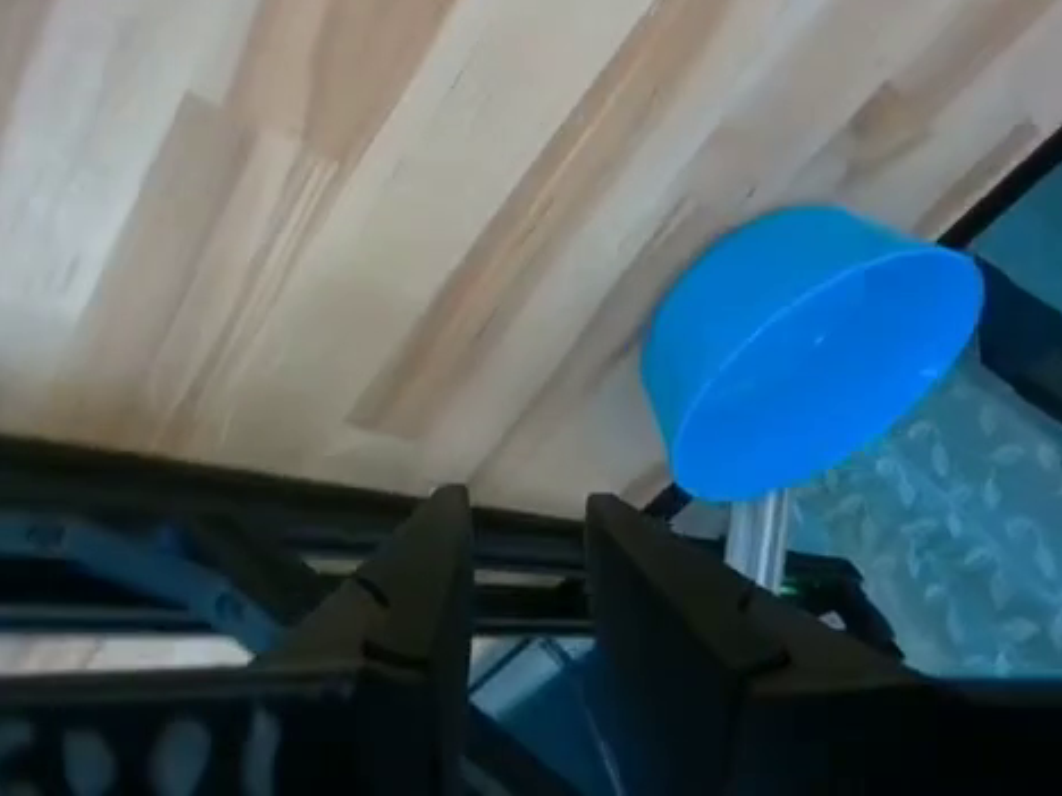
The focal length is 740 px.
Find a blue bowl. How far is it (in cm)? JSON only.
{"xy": [811, 332], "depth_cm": 28.4}
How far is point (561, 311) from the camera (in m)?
0.241
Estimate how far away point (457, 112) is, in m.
0.176
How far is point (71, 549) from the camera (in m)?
0.198
